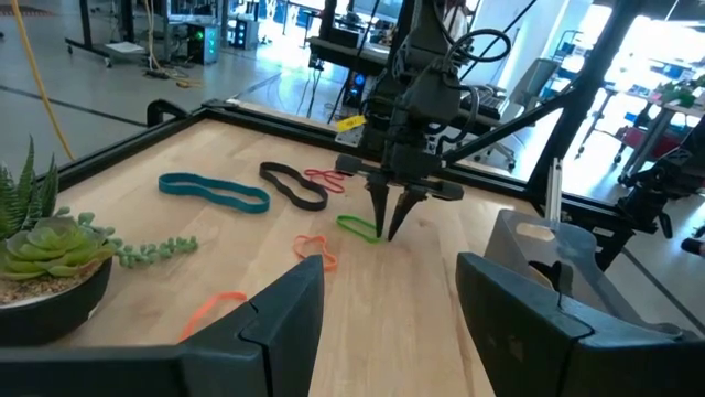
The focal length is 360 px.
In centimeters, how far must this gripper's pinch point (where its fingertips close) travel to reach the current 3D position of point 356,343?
25.4

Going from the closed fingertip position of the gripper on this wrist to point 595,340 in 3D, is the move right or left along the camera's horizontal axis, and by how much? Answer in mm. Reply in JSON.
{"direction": "right", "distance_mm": 28}

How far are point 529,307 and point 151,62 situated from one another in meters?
4.98

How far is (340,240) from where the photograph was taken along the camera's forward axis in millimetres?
476

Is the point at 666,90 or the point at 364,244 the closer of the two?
the point at 364,244

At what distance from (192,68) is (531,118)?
478.7 cm

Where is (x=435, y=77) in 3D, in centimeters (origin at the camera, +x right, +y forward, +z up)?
(9.6, 42.8, 15.0)

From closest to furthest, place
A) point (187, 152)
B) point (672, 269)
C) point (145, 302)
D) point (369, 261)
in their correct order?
point (145, 302) < point (369, 261) < point (187, 152) < point (672, 269)

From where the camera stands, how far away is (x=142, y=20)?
4364 millimetres

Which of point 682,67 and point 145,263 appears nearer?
point 145,263

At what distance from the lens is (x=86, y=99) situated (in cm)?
292.4

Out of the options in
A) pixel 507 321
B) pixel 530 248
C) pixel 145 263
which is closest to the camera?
pixel 507 321

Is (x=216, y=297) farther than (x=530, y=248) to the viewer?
No

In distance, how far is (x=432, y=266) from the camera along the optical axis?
47.6cm

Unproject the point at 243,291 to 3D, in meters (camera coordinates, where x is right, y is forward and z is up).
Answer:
(-0.113, 0.361, -0.090)

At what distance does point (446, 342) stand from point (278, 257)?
208 mm

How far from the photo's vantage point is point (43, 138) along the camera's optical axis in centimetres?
226.4

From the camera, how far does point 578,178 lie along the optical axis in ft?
12.31

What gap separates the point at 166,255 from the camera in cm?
37.2

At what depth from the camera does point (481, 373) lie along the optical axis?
340mm

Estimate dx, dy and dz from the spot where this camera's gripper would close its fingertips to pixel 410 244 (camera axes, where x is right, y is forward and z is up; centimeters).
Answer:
(6.8, 40.1, -4.1)

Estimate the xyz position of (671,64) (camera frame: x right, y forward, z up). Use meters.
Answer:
(3.746, 4.192, 1.633)

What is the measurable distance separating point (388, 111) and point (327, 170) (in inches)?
7.06

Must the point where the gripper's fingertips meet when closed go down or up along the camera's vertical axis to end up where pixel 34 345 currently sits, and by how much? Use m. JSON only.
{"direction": "down", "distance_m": 0.082}

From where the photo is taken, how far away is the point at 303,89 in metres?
4.41

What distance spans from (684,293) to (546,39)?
3096 millimetres

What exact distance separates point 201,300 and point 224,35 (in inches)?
235.51
